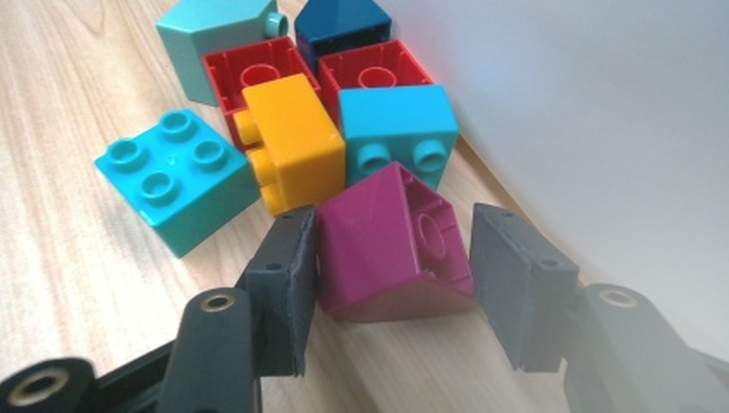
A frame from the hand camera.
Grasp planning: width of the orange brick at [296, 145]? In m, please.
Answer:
0.024
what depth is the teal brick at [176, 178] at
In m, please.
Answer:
0.101
